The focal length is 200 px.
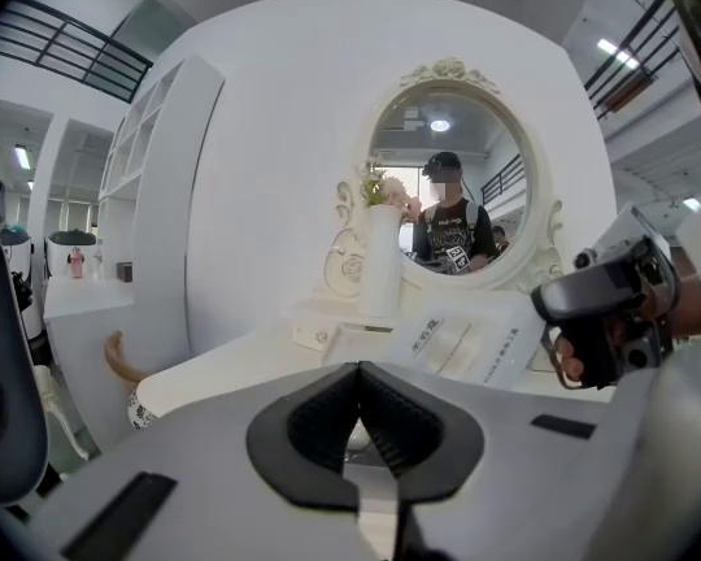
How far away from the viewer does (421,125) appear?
45.4cm

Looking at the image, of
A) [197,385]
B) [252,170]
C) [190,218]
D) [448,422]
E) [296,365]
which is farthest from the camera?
[190,218]

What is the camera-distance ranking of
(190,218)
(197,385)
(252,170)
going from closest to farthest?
1. (197,385)
2. (252,170)
3. (190,218)

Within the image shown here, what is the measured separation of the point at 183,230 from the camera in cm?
71.0

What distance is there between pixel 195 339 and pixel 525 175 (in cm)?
139.8

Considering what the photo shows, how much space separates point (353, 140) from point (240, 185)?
437 mm

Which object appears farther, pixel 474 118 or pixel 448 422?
pixel 474 118

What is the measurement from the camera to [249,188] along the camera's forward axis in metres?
0.603

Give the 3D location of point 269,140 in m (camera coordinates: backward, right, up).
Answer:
(-0.567, -0.288, 0.486)

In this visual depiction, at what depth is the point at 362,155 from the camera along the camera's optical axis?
459mm

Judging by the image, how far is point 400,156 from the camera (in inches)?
19.13

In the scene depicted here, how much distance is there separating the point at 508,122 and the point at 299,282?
0.776 meters

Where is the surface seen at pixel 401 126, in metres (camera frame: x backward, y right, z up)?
(-0.468, 0.148, 0.449)

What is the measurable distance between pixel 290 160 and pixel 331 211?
9.43 inches

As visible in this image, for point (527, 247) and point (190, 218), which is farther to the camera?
point (190, 218)

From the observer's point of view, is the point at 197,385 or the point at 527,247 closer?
the point at 197,385

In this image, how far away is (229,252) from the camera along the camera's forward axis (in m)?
0.653

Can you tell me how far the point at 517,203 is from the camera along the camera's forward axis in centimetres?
40.9

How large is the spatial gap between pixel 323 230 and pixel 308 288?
0.170 metres

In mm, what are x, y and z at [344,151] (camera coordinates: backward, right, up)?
(-479, -18, 357)

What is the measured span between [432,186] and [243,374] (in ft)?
2.052

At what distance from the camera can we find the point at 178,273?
71.6cm

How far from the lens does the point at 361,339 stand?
12.96 inches
